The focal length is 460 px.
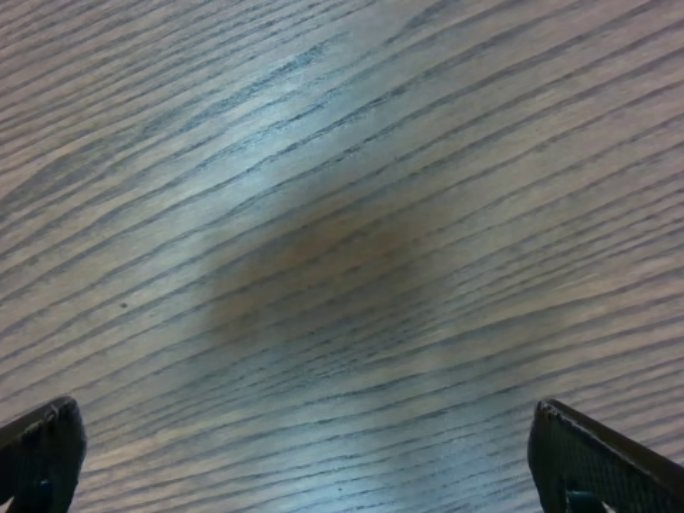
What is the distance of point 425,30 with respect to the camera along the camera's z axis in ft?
0.565

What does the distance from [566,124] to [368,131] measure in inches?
2.90

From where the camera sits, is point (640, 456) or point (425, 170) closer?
point (640, 456)

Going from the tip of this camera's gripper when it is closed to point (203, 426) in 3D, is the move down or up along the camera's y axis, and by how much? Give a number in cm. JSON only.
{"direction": "down", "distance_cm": 3.8}

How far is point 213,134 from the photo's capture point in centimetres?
17.5

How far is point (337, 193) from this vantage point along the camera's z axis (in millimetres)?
180

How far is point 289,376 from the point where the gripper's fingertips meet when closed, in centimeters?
9.8

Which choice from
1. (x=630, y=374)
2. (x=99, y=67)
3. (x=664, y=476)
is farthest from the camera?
(x=630, y=374)

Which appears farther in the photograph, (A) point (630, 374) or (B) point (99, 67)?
(A) point (630, 374)

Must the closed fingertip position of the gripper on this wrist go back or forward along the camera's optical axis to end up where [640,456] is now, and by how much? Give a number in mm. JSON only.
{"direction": "back", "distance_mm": 23}

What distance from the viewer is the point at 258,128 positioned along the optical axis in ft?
0.575

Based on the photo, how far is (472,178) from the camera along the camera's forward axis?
0.181m

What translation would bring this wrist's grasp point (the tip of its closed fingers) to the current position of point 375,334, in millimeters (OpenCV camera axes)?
(21, -3, 94)

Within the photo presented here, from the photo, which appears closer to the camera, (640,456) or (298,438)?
(640,456)

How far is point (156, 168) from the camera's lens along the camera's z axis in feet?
0.578

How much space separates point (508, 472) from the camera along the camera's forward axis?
19.9 centimetres

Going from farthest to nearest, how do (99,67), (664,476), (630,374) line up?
(630,374) → (99,67) → (664,476)

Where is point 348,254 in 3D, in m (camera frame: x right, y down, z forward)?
(0.002, -0.001, 0.184)

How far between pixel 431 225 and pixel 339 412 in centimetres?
8.5

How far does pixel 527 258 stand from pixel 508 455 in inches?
3.27

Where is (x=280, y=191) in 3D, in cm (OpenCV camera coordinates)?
(-2.4, -2.5, 17.9)

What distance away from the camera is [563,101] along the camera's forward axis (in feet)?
0.583

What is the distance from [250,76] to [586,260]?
14.8 centimetres

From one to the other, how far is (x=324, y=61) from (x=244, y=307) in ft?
0.328

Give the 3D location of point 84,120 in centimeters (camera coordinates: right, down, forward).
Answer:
(-10.1, -5.3, 17.2)

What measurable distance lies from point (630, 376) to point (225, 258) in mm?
169

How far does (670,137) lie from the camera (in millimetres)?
181
